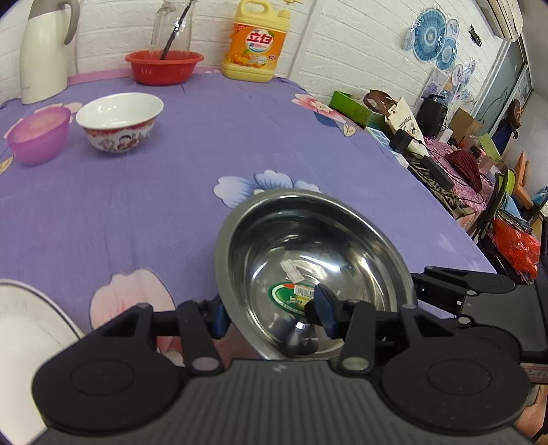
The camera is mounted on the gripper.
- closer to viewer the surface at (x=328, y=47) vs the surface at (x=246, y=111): surface at (x=246, y=111)
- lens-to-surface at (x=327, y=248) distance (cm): 20.4
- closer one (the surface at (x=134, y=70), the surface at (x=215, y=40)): surface at (x=134, y=70)
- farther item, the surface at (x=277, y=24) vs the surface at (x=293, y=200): surface at (x=277, y=24)
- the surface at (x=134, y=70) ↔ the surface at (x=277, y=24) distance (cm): 36.7
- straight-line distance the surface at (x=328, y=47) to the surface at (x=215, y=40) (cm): 40.4
